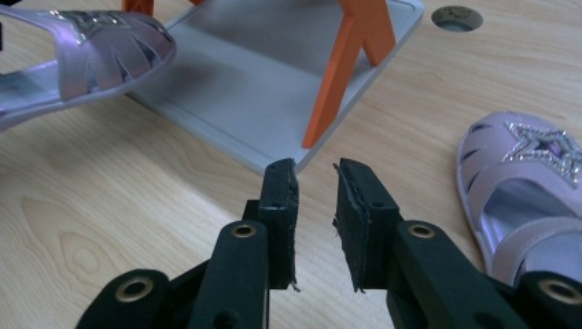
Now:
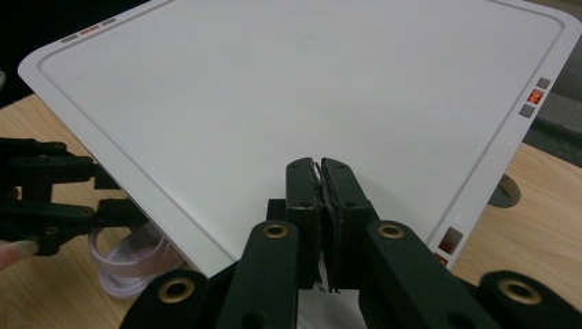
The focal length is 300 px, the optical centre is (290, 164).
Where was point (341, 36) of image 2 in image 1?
out of view
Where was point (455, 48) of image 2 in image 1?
out of view
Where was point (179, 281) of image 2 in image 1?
on the gripper
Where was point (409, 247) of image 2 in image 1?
on the gripper
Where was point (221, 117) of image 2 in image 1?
out of view
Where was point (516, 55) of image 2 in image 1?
out of view
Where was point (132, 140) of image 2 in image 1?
out of view
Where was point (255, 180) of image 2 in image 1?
out of view
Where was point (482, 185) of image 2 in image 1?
out of view
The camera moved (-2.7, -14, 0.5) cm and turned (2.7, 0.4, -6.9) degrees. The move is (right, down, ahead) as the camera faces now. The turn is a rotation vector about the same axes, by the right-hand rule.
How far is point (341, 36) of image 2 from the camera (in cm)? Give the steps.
Same point in image 1: out of view, so can't triangulate
Depth ≈ 18.2 cm
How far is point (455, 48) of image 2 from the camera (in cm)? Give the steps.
Same point in image 1: out of view, so can't triangulate
Depth ≈ 17.0 cm
